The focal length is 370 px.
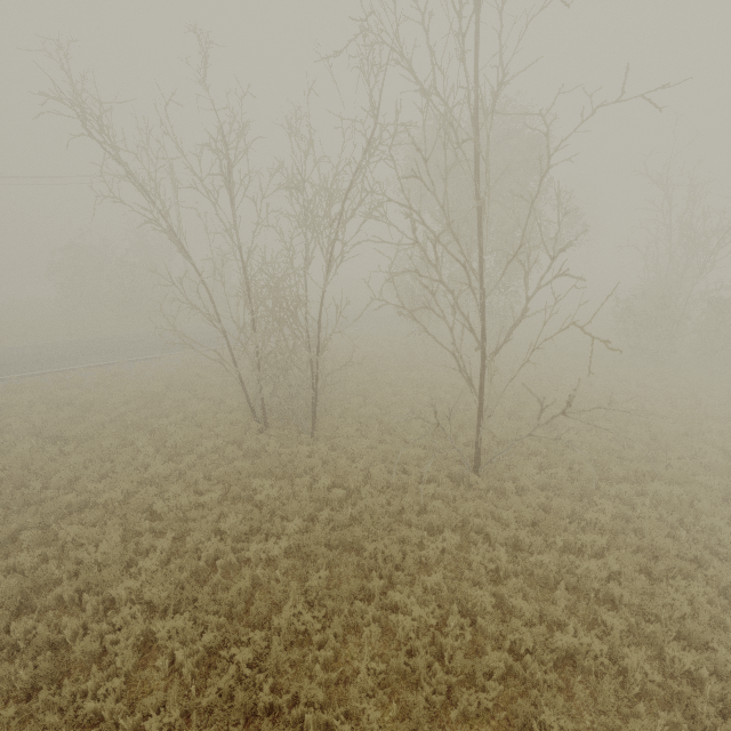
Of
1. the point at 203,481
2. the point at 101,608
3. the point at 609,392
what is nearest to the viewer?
the point at 101,608

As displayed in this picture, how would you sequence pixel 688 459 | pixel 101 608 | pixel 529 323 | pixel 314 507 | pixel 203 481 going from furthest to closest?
pixel 529 323, pixel 688 459, pixel 203 481, pixel 314 507, pixel 101 608

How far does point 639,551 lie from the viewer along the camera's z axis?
867 cm

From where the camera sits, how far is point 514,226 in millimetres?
19000

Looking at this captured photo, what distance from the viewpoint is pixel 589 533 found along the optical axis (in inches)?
346

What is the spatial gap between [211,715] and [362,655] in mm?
2446

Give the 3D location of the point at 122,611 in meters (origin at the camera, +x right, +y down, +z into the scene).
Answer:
(-4.85, 4.92, 7.30)

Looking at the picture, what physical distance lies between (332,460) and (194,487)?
4.16m

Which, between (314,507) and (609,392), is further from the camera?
(609,392)

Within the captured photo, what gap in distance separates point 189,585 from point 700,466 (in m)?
14.5

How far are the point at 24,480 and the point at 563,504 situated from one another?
1535 cm

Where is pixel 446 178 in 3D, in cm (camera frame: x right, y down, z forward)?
(182, -422, 825)

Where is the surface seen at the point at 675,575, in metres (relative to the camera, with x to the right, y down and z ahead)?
(6.37, 4.31, 7.51)

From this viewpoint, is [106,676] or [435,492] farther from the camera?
[435,492]

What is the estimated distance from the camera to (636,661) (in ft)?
20.0

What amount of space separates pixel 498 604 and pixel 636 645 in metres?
2.40

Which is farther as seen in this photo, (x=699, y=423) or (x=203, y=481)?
(x=699, y=423)

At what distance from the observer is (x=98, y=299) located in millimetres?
32812

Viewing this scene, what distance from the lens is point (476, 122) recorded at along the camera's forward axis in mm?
8734

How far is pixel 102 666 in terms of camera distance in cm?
632

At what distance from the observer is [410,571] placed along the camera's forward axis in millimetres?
7914

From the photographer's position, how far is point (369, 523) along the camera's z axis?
349 inches

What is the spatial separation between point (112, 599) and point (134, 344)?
795 inches
